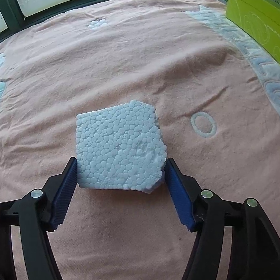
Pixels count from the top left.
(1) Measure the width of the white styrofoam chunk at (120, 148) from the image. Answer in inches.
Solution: 2.5 inches.
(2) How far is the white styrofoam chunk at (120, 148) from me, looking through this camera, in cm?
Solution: 11.0 centimetres.
